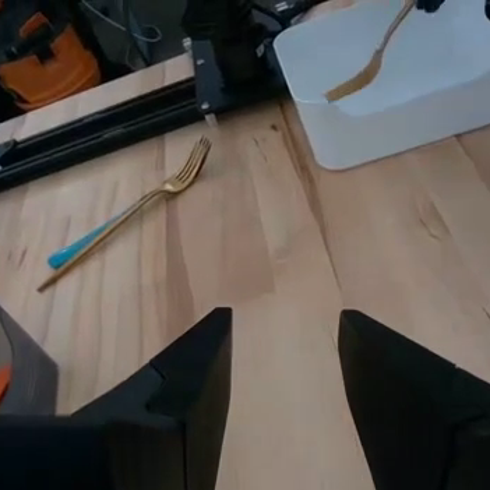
What's the along-axis gap between the gripper tips and the gold utensil at x=351, y=83? (Unit: inches) Round it. Answer in a sentence.
The along-axis distance from the fingertips to the gold utensil at x=351, y=83 works out to 11 inches.
What's the remaining forward stroke to the gold fork at x=183, y=179? (Unit: inches) Round it. Answer in a sentence.
The axial distance from the jaws to the gold fork at x=183, y=179 is 15 inches.
Lateral offset direction of the gold fork at x=183, y=179 relative to the TCP: left or right? Answer in a sentence.
Aligning the TCP with the gold fork at x=183, y=179 requires a shift to the left.
Looking at this frame, should the TCP go left to align with the gold utensil at x=351, y=83? (yes/no)
no
